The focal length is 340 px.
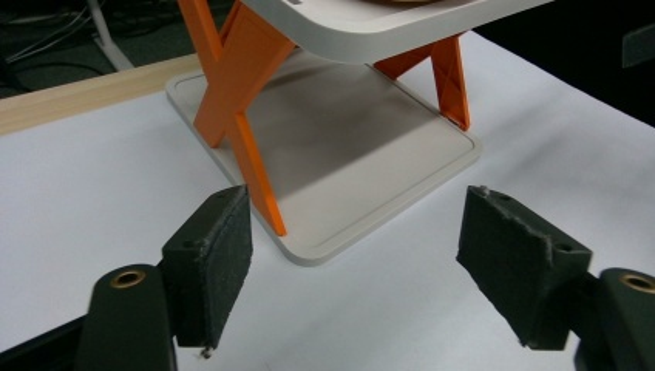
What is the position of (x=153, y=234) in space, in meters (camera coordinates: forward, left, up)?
(0.248, 0.129, -0.036)

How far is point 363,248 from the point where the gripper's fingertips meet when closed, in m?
0.158

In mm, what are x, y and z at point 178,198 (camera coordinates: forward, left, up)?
(271, 121, -10)

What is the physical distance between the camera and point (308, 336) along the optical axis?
8.50 inches

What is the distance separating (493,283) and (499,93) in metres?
0.431

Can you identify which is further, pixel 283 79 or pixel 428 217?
pixel 283 79

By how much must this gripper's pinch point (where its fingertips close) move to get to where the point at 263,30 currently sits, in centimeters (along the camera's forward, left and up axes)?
(4.6, 4.0, 8.2)

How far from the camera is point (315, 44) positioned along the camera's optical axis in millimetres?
123

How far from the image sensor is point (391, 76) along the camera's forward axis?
41.0 centimetres

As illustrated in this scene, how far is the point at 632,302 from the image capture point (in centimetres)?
5.7

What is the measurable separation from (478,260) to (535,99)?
44.8cm

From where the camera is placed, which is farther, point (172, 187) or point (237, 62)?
point (172, 187)

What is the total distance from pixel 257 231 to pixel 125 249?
9.3cm

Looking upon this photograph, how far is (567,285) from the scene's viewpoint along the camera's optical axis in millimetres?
68

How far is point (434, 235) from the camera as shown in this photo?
0.281m

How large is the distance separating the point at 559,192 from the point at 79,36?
2.063 m

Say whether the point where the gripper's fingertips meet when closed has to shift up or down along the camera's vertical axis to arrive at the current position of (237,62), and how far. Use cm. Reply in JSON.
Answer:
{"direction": "up", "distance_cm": 7.7}

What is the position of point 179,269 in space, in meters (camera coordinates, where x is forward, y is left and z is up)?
(0.067, 0.030, -0.017)

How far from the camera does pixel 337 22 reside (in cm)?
12.1

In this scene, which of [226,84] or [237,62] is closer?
[237,62]

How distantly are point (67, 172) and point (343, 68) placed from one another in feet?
1.000

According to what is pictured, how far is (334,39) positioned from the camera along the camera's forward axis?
12.0 cm

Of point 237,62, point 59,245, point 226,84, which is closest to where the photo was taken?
point 237,62

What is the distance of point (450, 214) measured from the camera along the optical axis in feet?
0.976

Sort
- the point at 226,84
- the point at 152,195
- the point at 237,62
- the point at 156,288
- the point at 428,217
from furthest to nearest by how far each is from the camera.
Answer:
the point at 428,217, the point at 152,195, the point at 226,84, the point at 237,62, the point at 156,288

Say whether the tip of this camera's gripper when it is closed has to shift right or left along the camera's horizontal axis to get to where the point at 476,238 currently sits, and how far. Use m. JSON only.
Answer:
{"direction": "right", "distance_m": 0.031}

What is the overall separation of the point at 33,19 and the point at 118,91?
191.6cm
